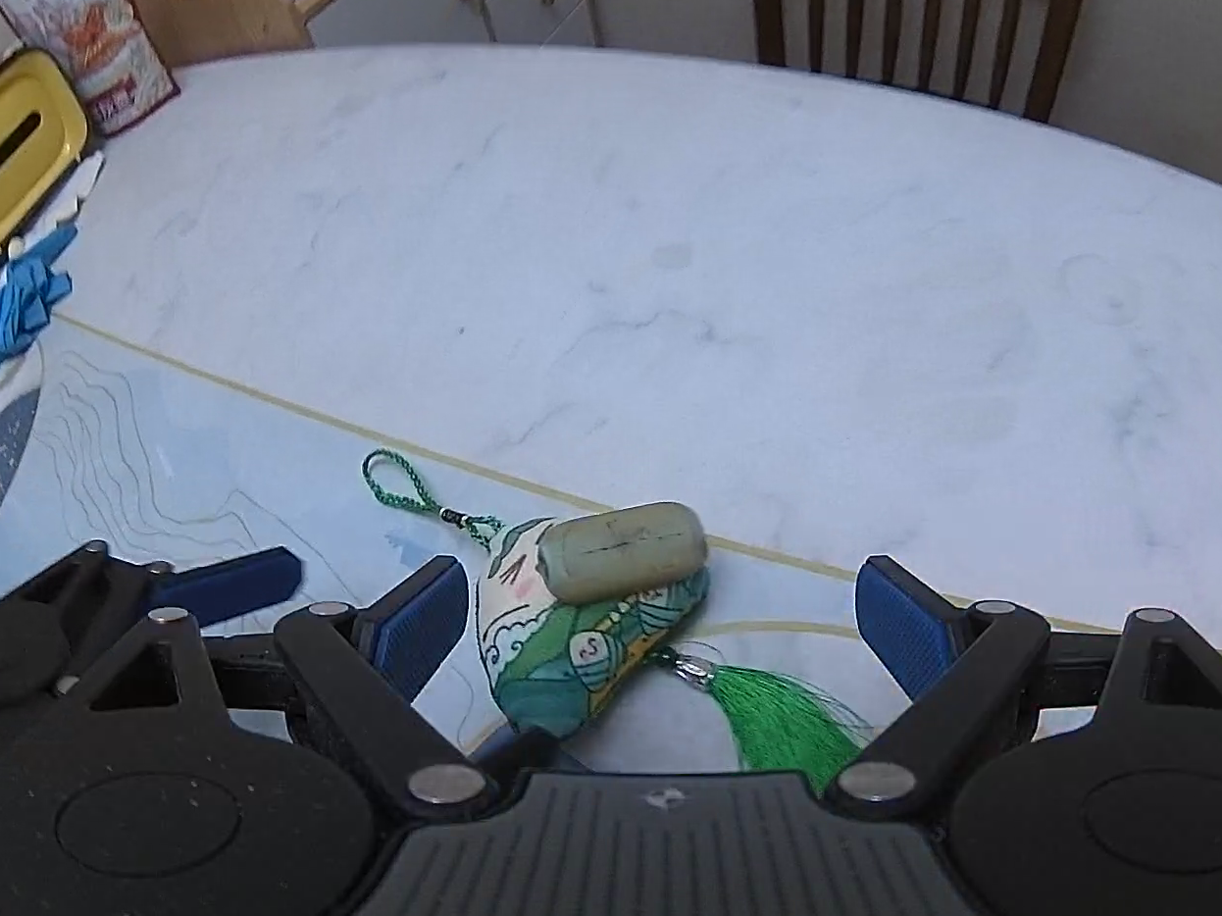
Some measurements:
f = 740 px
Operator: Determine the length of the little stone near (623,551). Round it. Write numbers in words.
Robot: Five centimetres.
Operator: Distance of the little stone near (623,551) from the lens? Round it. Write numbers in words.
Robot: Twenty-one centimetres.
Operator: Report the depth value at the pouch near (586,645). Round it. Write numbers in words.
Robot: Twenty-one centimetres.
